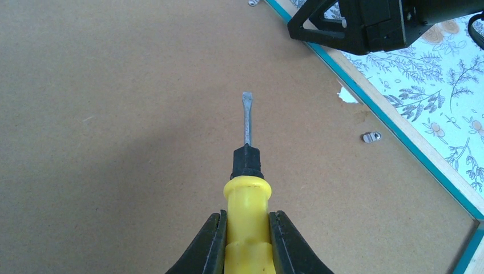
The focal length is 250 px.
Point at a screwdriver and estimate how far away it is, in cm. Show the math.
Location: (247, 191)
Endpoints: (226, 183), (267, 183)
Apparent span = 267 - 226 = 41 px
Actual span: about 1.6 cm
Depth = focal length * actual span / apparent span = 250 * 1.6 / 41 = 9.8 cm
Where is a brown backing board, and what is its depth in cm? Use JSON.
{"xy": [126, 74], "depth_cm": 20.6}
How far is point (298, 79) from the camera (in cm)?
23.1
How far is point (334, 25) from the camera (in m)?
0.226
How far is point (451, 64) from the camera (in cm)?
29.7
